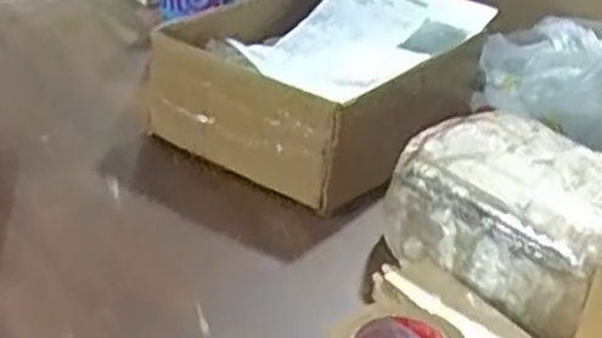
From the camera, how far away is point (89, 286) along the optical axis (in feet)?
2.418

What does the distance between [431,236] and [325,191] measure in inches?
5.07

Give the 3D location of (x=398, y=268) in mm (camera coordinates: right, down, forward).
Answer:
(83, 85, 757)

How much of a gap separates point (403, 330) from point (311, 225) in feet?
0.595

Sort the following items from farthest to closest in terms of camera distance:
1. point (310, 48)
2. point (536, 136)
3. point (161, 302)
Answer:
point (310, 48), point (536, 136), point (161, 302)

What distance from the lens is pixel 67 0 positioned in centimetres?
119.6

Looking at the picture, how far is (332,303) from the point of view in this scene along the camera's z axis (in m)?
0.748

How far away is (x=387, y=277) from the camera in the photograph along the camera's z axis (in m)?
0.751

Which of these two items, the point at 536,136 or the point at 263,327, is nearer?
the point at 263,327

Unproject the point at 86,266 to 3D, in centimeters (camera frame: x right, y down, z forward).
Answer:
(-17.9, 8.2, 75.2)

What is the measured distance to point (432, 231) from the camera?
76.1 centimetres

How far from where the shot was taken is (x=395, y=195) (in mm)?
782

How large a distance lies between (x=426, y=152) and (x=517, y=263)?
13.8 cm

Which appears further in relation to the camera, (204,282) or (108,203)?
(108,203)

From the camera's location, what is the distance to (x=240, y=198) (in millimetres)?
897

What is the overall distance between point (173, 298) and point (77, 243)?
0.329 feet

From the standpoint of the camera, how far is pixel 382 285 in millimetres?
748

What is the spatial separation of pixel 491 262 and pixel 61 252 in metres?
0.360

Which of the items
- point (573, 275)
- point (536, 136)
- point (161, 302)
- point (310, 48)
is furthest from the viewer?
point (310, 48)

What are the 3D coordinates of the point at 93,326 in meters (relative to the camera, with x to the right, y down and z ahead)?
(-0.164, 0.124, 0.707)

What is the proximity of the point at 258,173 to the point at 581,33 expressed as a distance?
0.380 m

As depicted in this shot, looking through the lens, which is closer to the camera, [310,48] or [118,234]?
[118,234]

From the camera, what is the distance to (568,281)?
680 millimetres
